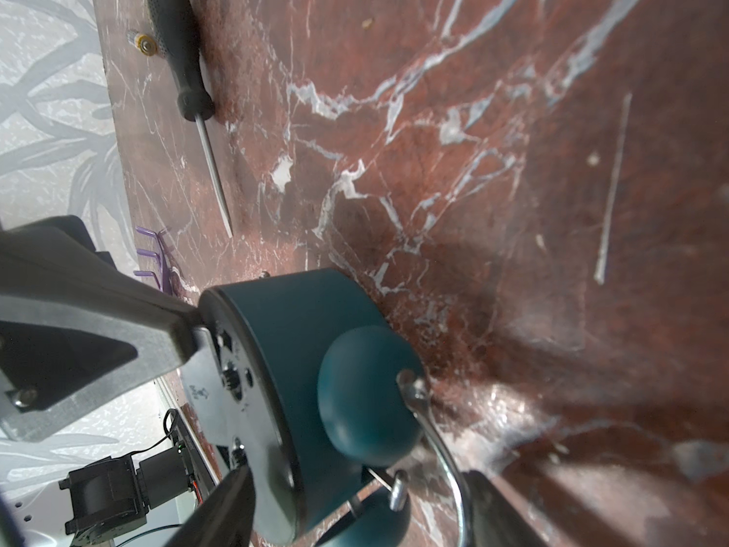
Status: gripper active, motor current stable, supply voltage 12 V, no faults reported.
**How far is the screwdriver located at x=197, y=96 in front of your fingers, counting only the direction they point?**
Approximately 17.0 cm

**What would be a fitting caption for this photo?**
A twin-bell alarm clock lies near a screwdriver on a veined, marble-like surface.

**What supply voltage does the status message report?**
12 V

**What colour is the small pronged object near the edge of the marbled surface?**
The small pronged object is purple.

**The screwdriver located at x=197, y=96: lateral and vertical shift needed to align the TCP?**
Left: 9.8 cm, then up: 10.0 cm

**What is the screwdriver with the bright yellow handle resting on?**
Its handle is black; it's on a marbled surface.

